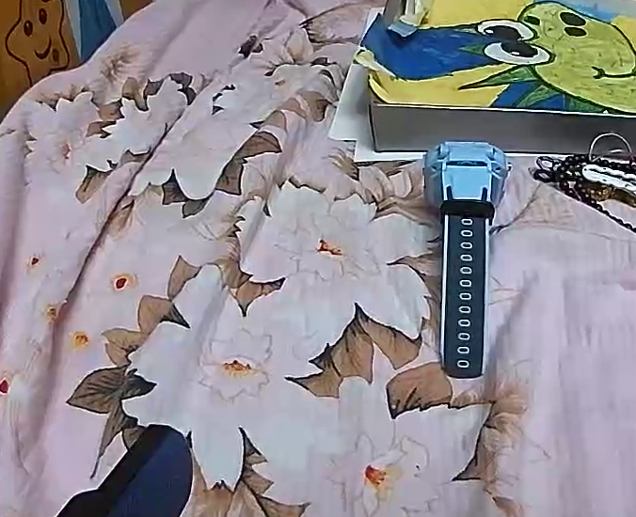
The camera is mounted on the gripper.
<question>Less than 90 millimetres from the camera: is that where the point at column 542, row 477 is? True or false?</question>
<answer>False.</answer>
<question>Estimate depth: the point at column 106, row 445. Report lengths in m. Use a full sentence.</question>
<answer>From the viewpoint of this photo, the point at column 106, row 445 is 0.217 metres away.</answer>
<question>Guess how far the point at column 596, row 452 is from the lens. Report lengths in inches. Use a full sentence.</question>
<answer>Seen from the camera, the point at column 596, row 452 lies at a depth of 7.4 inches.</answer>
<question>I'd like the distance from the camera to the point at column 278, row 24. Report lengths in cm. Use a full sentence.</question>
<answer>Measured from the camera, the point at column 278, row 24 is 53.0 centimetres away.</answer>
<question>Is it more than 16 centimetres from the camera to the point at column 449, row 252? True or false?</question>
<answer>True.</answer>
